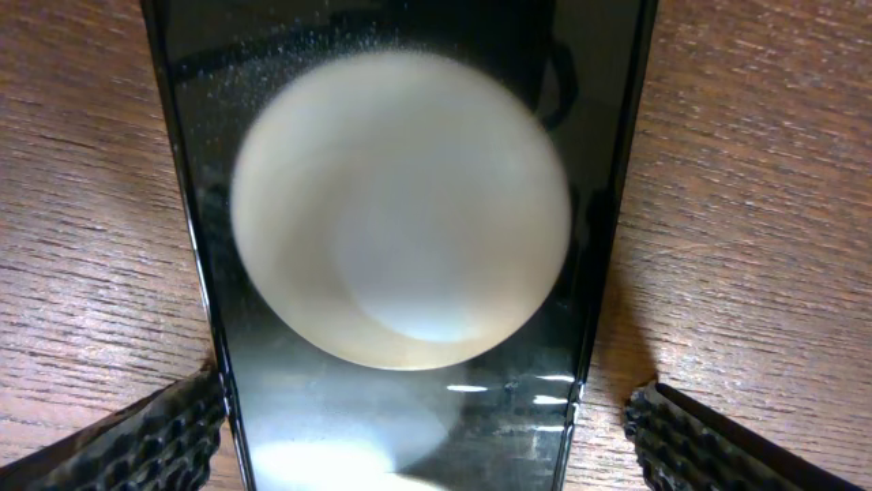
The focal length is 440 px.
- jaw tip to the glossy black rectangular phone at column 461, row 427 distance: 1.0 cm
